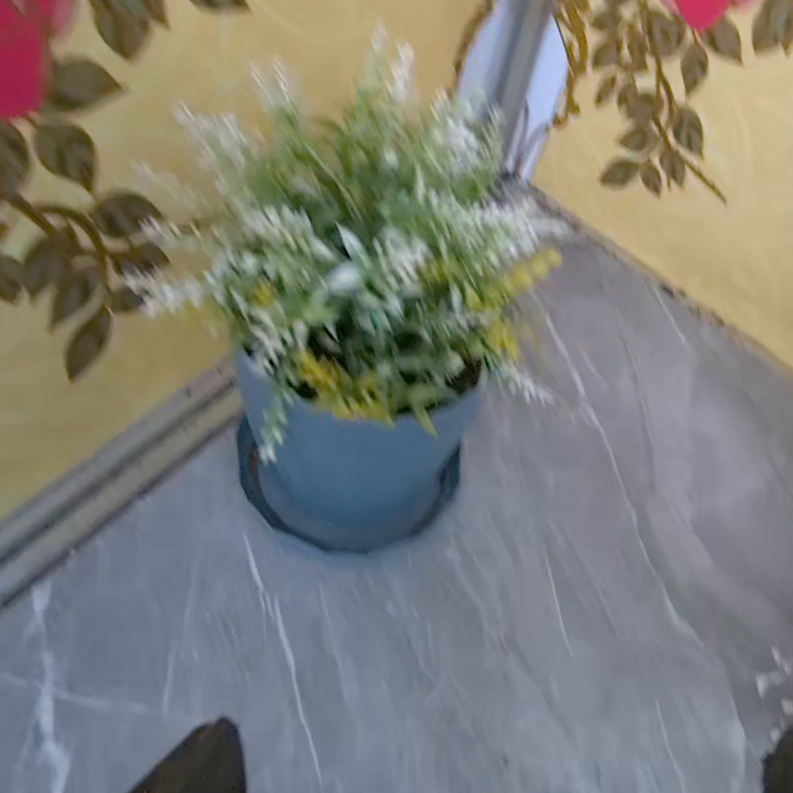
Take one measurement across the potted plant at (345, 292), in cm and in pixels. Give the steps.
Physical span ≈ 13.2 cm
Endpoints: (236, 351), (514, 202)
Span in pixels = √((514 − 236)² + (351 − 202)²) = 315 px
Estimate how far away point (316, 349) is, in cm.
25.9
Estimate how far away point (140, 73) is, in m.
0.286
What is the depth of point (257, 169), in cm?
25.5
